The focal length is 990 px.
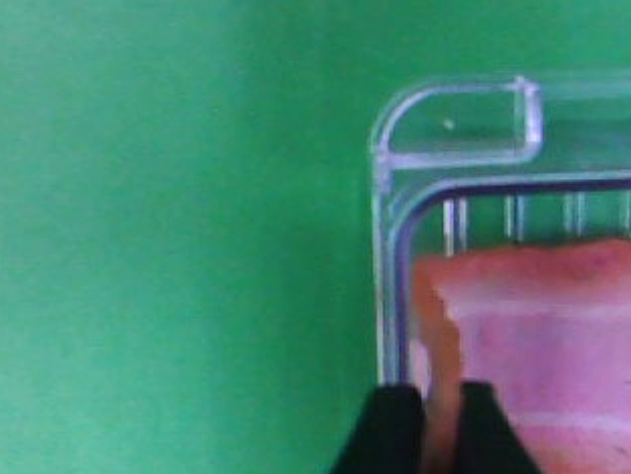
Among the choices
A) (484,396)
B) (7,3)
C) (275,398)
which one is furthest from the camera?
(275,398)

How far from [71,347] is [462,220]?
0.07 m

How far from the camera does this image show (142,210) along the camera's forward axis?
0.575 ft

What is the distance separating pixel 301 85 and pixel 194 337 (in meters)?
0.05

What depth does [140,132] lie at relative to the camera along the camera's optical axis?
6.76 inches

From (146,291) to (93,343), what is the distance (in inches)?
0.51

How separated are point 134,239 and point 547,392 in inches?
3.14

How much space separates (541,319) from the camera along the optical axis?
0.18 metres

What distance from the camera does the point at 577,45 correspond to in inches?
6.72

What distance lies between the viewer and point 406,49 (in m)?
0.17

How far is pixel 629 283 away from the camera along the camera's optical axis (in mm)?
179

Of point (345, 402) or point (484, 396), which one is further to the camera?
point (345, 402)

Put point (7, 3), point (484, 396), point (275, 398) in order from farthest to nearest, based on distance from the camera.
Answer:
point (275, 398)
point (7, 3)
point (484, 396)

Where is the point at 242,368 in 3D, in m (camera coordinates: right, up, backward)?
(-0.013, -0.024, -0.184)

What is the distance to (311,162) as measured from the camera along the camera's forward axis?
0.572 ft

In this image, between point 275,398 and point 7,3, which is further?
point 275,398

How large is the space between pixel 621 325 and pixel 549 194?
1.12 inches

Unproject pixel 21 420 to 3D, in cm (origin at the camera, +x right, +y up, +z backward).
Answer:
(-5.1, -3.2, -18.4)

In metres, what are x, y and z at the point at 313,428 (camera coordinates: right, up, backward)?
(0.000, -0.035, -0.188)

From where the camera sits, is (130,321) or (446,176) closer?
(446,176)

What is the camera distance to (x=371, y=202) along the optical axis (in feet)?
0.58

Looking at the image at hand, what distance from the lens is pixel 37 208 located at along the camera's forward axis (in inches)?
6.85

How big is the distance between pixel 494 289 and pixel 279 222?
40mm
